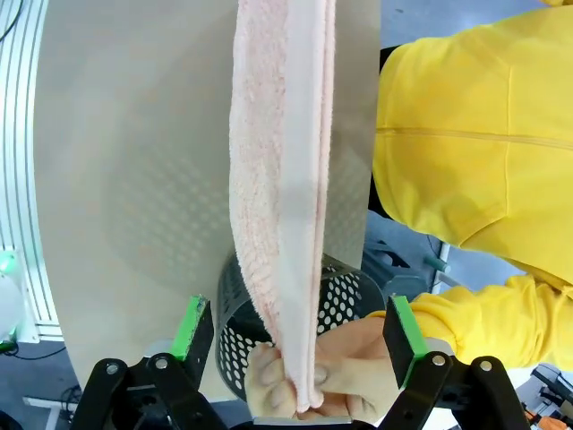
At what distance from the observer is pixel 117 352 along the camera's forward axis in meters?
0.527

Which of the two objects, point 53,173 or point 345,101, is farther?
point 345,101

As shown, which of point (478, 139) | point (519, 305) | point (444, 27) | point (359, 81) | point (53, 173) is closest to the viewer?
point (519, 305)

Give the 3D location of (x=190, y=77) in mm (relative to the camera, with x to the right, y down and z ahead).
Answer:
(-150, -222, 453)

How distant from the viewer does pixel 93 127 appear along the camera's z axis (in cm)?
42.5

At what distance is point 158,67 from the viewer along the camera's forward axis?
0.433m

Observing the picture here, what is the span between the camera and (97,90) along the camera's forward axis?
41.2 centimetres

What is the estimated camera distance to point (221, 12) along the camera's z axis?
0.437m

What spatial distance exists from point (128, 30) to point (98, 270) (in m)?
0.395

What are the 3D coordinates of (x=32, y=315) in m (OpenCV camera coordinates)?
(-0.605, 0.225, 0.576)

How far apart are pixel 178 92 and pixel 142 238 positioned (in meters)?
0.239

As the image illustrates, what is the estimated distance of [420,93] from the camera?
47.1 cm

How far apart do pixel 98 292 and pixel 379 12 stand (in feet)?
2.382

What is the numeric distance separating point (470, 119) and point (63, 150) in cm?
60.9

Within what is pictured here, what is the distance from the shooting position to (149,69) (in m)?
0.429

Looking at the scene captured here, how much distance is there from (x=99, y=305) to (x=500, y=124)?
2.249 ft

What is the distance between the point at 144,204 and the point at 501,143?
0.527 metres

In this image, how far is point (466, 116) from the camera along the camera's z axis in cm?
39.2

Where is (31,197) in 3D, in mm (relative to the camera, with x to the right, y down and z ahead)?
(-533, -49, 526)

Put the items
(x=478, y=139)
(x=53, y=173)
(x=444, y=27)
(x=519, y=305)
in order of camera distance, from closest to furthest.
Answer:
(x=519, y=305)
(x=478, y=139)
(x=53, y=173)
(x=444, y=27)

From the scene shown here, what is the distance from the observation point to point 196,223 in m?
0.515

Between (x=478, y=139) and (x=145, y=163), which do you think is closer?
(x=478, y=139)

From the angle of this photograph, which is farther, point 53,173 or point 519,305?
point 53,173
